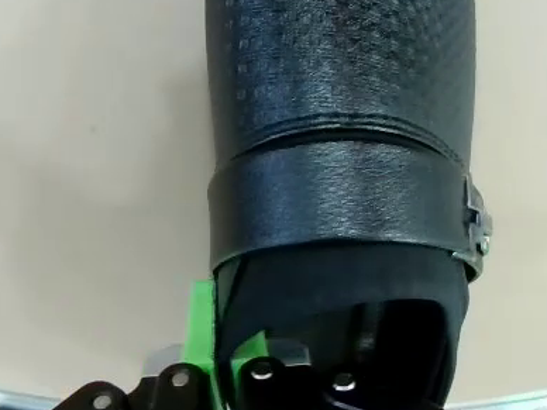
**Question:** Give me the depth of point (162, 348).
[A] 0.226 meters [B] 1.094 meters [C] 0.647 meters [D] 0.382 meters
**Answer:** [A] 0.226 meters

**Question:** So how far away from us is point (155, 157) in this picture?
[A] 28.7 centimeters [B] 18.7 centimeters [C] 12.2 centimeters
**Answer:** [B] 18.7 centimeters

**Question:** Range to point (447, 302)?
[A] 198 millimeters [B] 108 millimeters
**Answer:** [B] 108 millimeters

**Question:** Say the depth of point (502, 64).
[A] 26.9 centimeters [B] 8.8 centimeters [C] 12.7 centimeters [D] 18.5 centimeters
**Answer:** [D] 18.5 centimeters

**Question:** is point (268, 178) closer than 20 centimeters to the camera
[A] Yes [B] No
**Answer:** [A] Yes

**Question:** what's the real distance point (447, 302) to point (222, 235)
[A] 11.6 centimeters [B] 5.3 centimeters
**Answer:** [B] 5.3 centimeters

